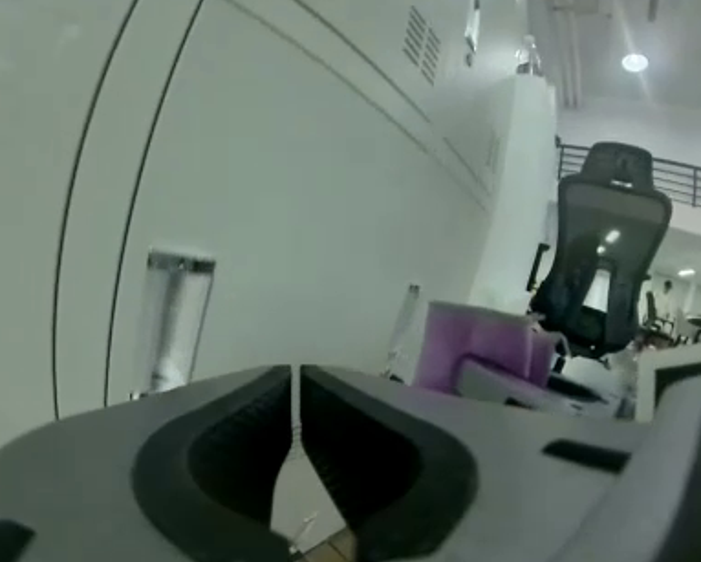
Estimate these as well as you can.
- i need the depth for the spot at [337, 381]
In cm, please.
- 9.6 centimeters
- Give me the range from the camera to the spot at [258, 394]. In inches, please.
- 3.3 inches
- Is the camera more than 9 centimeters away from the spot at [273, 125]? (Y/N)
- Y
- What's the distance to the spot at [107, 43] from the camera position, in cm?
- 6.7 centimeters
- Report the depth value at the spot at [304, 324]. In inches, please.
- 9.6 inches
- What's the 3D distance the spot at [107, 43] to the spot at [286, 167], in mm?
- 131 millimeters
